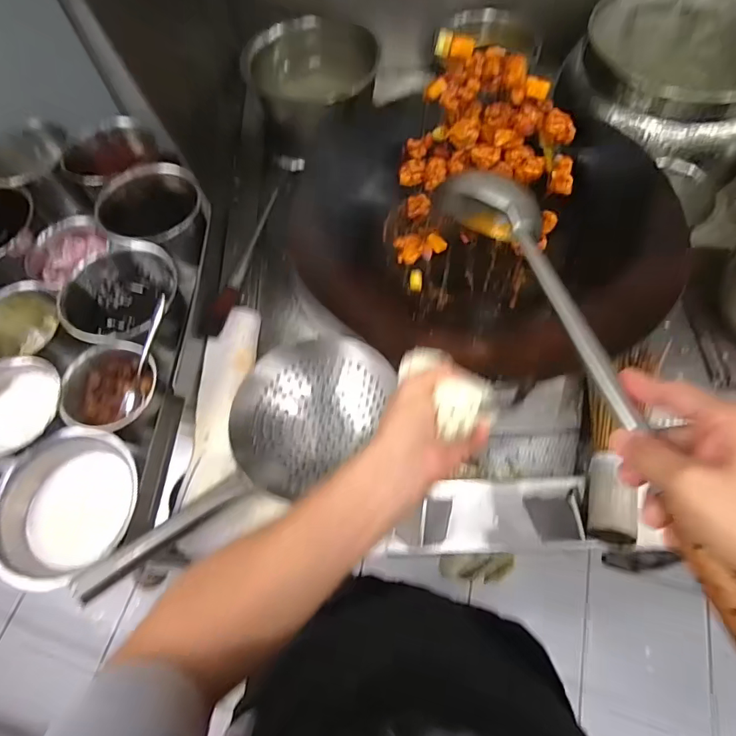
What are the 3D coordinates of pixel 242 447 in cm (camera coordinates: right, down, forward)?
(-16.9, 10.6, 60.2)

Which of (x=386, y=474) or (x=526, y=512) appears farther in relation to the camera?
(x=526, y=512)

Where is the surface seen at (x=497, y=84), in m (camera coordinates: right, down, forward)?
(0.151, -0.333, 0.526)

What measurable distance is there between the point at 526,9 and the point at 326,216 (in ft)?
2.82

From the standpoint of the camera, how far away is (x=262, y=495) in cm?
55.9

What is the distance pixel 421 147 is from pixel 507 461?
448 mm

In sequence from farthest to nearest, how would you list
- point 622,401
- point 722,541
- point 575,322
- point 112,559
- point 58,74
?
point 58,74
point 112,559
point 575,322
point 622,401
point 722,541

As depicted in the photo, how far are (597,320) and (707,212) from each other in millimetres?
344

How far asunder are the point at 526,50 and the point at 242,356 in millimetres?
773

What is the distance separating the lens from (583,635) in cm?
118.4

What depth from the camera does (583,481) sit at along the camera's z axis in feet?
1.89

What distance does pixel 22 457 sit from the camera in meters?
0.53

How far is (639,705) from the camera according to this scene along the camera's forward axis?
109.8 centimetres

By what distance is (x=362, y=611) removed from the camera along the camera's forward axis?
577 millimetres

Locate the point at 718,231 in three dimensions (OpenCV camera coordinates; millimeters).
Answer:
(624, -244, 817)

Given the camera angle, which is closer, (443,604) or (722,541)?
(722,541)

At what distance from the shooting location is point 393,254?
0.62 meters

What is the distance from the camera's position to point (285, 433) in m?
0.64

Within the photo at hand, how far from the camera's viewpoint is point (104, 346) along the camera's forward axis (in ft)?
1.89

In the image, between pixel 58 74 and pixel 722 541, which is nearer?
pixel 722 541

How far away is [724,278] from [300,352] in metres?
0.62

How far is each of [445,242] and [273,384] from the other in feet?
1.04

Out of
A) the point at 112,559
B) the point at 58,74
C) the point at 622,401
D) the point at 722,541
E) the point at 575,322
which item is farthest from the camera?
the point at 58,74
